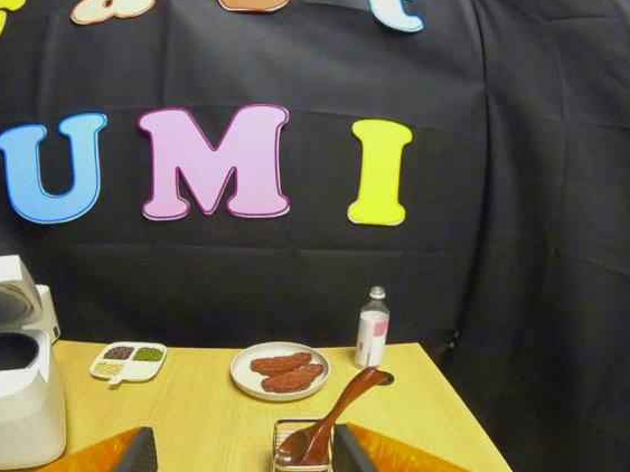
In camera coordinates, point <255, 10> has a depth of 779 mm.
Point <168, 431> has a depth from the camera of 452 mm.
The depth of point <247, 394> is 585 mm.
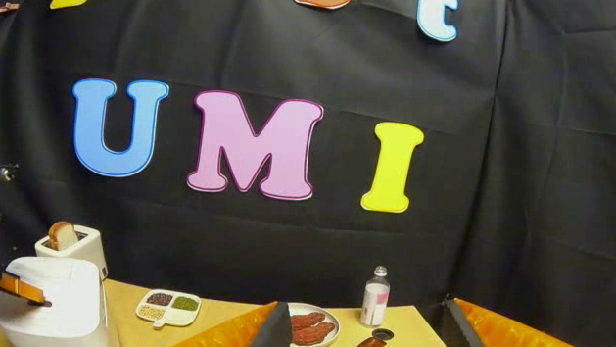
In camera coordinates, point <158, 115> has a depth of 807 mm.
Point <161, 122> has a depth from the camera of 812 mm.
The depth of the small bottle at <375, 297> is 667 mm.
